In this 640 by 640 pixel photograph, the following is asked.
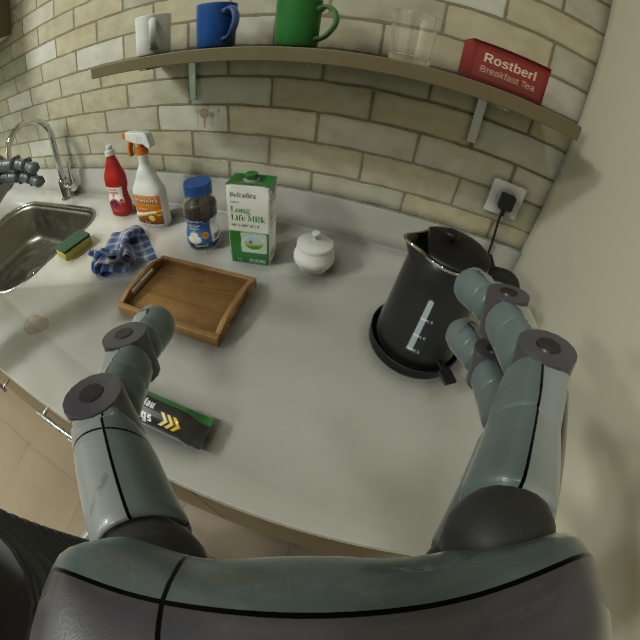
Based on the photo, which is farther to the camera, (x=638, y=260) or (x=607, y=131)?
(x=607, y=131)

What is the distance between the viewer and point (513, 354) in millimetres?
74

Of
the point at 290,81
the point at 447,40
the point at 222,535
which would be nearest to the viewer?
the point at 447,40

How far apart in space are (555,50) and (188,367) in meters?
0.926

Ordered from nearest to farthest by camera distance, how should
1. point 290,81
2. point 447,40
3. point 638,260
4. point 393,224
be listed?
point 638,260, point 447,40, point 290,81, point 393,224

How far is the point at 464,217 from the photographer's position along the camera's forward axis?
698 millimetres

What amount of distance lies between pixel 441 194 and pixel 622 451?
0.625 metres

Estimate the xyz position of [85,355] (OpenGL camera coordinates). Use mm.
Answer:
(-439, -66, -500)

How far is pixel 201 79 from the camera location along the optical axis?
60.1cm

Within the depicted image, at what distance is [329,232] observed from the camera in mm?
823

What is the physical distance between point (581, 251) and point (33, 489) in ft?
6.804

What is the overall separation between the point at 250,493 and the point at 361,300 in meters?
0.428

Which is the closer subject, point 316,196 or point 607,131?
point 607,131

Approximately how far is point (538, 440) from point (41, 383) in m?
0.689

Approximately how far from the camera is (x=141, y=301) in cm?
59.3

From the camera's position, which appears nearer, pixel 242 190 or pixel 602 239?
pixel 602 239

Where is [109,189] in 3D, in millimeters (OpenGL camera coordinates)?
(-608, 377, -754)

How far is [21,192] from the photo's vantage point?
3.195 feet

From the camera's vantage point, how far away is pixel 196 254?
0.721 meters

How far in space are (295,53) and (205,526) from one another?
4.721 feet

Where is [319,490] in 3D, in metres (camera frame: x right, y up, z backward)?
(-0.001, -0.233, -0.405)

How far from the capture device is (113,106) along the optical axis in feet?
2.228

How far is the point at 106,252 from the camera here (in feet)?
2.136
